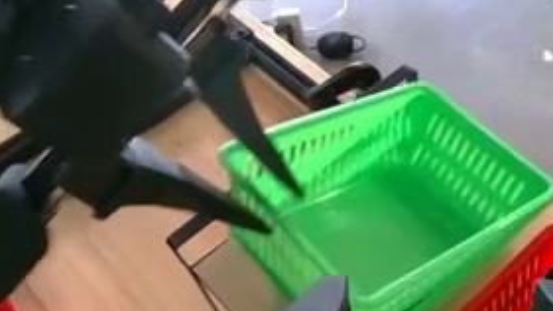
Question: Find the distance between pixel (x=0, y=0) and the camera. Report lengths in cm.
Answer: 24.6 centimetres

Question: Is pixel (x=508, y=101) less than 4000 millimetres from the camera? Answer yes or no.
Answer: Yes

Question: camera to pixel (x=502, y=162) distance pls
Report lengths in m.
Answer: 0.420 metres

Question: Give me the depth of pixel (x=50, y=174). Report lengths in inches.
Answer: 11.1 inches

